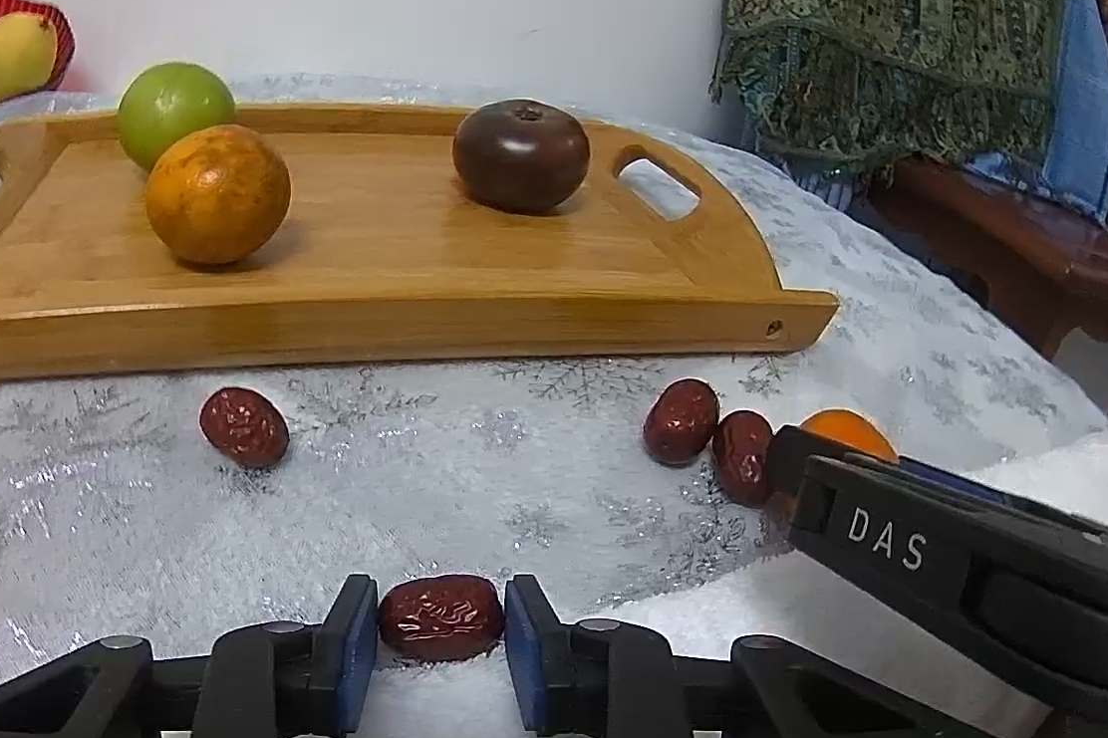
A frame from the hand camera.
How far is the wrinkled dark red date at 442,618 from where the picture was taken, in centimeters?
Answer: Its depth is about 13.4 cm.
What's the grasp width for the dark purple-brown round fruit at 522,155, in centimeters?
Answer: 6.6 cm, roughly.
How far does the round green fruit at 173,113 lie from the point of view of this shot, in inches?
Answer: 12.2 in.
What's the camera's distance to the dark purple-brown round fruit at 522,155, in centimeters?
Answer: About 32.7 cm.
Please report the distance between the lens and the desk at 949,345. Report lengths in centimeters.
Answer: 33.7 cm, roughly.
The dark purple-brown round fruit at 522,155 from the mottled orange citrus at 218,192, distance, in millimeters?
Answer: My estimate is 148 mm.
